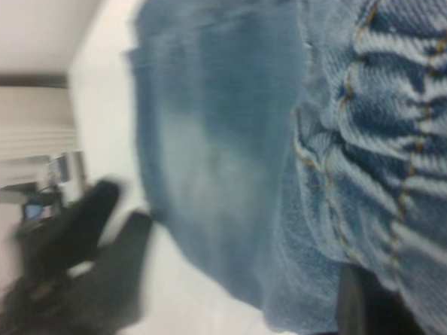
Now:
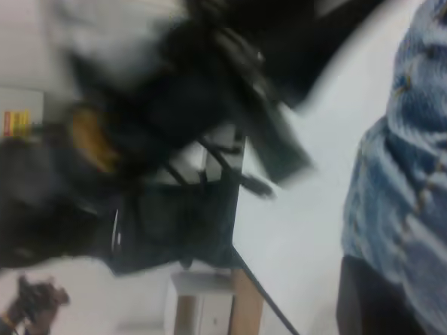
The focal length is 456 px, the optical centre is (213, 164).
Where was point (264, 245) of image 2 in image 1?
out of view
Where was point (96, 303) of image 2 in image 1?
out of view
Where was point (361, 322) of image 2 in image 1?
on the gripper
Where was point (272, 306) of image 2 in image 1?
out of view
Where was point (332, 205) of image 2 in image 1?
[165, 308]
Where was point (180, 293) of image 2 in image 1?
out of view
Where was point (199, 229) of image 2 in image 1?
out of view
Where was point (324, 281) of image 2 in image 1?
out of view
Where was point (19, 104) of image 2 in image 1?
out of view
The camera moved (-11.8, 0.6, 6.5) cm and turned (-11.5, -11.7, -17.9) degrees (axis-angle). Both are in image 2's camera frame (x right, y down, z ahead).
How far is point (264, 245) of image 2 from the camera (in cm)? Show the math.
In image 1: out of view, so can't triangulate
Estimated depth ~ 74.8 cm
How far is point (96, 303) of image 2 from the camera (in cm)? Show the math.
In image 1: out of view, so can't triangulate
Estimated depth ~ 342.6 cm
